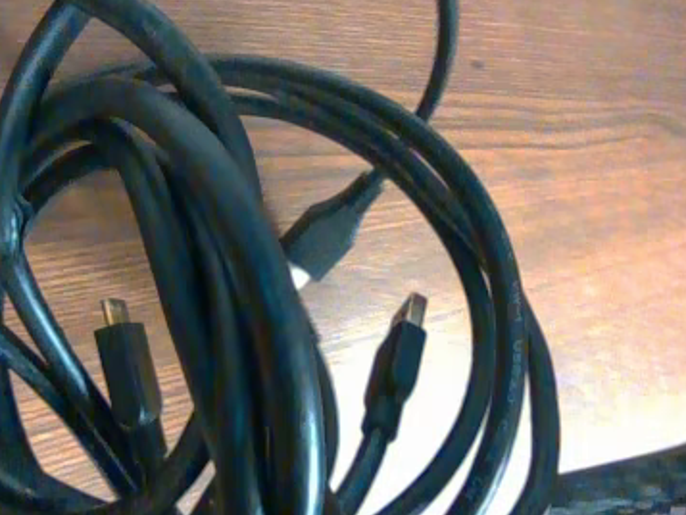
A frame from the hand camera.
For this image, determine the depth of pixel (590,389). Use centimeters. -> About 35.5 cm from the camera.
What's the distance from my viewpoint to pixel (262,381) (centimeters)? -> Close to 7.3 cm.
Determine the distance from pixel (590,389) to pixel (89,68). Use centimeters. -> My estimate is 30.0 cm.
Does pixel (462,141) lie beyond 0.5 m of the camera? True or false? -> False.
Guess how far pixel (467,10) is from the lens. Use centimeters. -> Roughly 33.2 cm.
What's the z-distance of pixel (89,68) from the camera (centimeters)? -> It's roughly 20.4 cm from the lens.
